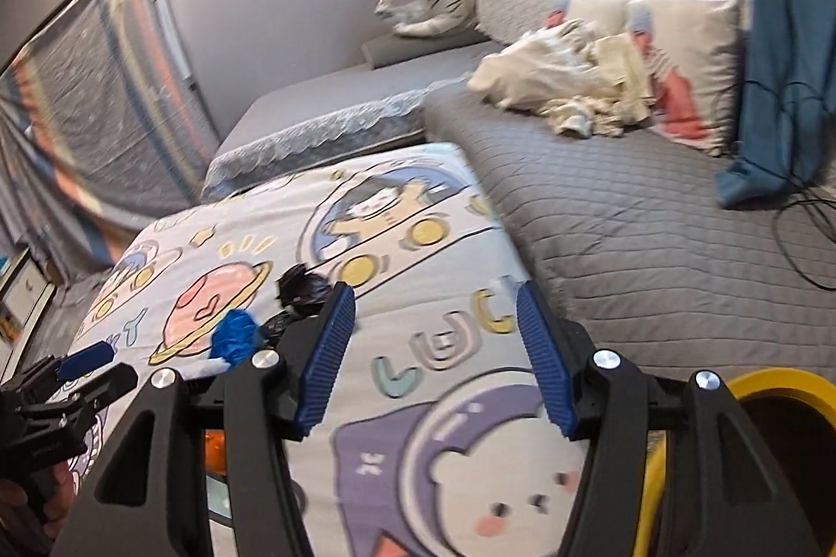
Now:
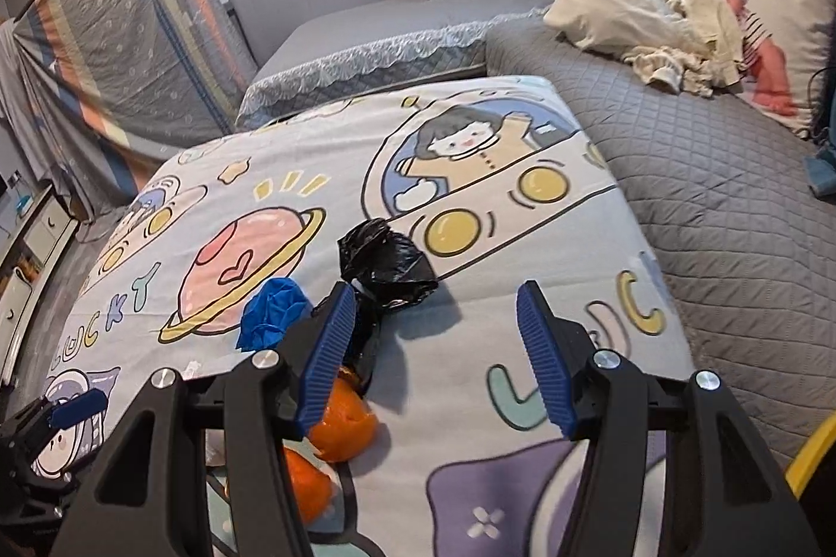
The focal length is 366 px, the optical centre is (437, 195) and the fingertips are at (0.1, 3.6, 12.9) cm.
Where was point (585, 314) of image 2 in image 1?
[442, 320]
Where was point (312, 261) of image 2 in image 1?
[262, 298]
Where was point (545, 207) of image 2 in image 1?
[425, 249]
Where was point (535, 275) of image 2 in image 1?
[413, 296]
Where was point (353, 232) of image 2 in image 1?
[285, 274]
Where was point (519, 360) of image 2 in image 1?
[395, 353]
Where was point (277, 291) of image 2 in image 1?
[235, 317]
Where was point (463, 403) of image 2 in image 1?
[356, 383]
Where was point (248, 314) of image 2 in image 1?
[215, 334]
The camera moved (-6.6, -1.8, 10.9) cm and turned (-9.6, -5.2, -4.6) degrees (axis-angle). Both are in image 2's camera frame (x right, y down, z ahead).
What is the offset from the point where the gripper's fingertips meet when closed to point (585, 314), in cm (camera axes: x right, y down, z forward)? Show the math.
Match in image 1: (442, 320)
Lens distortion: too large to triangulate
Depth: about 21.3 cm
Right of the camera: about 9.6 cm
Down from the camera: about 7.7 cm
From the fingertips = (right, down, depth) - fingertips = (9.6, 7.7, 21.3) - (0.1, 3.6, 12.9) = (9.5, 4.1, 8.4) cm
Between the fingers? no
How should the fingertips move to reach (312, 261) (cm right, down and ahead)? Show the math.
Match in image 1: (262, 298)
Lens distortion: too large to triangulate
Depth: about 30.3 cm
Right of the camera: about -10.9 cm
Down from the camera: about 5.7 cm
From the fingertips = (right, down, depth) - fingertips = (-10.9, 5.7, 30.3) - (0.1, 3.6, 12.9) = (-11.0, 2.1, 17.4) cm
Between the fingers? no
